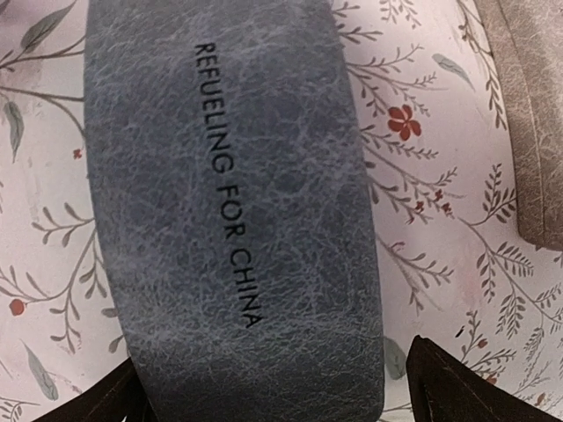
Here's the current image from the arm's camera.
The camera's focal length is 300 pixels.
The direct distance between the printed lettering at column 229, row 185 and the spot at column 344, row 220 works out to 26mm.
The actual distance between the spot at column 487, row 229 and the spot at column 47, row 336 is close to 192mm.
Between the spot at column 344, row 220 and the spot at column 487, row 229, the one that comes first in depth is the spot at column 344, row 220.
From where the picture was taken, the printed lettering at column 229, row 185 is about 62mm away.
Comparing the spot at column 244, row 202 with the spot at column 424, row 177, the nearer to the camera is the spot at column 244, row 202.
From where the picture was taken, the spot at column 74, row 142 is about 89mm away.
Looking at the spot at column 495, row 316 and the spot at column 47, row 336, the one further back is the spot at column 495, row 316.
